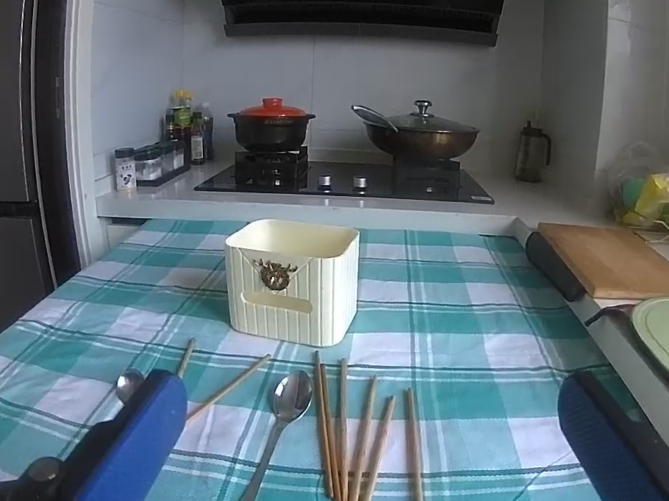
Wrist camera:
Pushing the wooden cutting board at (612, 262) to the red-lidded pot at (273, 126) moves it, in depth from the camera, farther
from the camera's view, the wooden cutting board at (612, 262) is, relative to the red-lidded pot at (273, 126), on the right.
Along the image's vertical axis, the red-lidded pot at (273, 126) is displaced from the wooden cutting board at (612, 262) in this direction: up.
